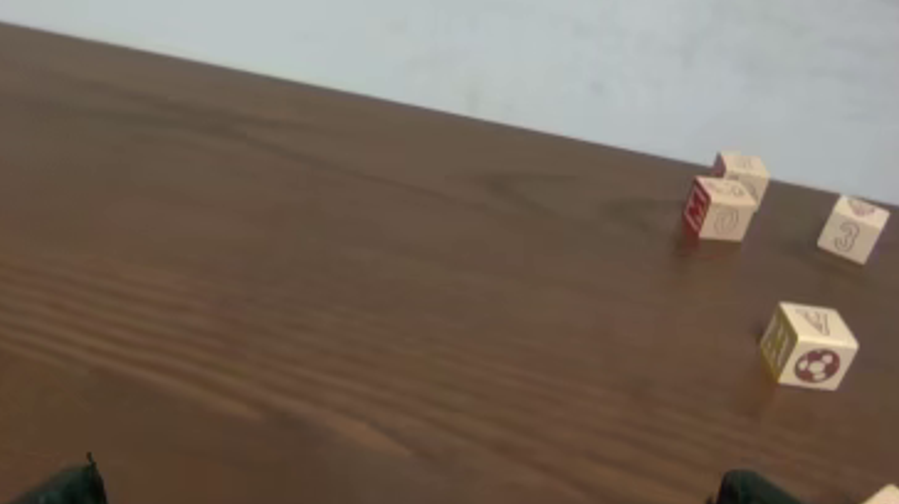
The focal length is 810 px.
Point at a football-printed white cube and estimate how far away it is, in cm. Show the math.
Position in the image: (719, 208)
Endpoints: (688, 204), (751, 216)
Apparent span = sqrt((751 - 688)^2 + (216 - 204)^2) = 64 px
Physical span: about 3.8 cm
Depth = focal length * physical span / apparent span = 810 * 3.8 / 64 = 48.1 cm
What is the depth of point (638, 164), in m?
0.59
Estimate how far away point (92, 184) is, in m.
0.47
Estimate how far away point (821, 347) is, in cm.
37.9
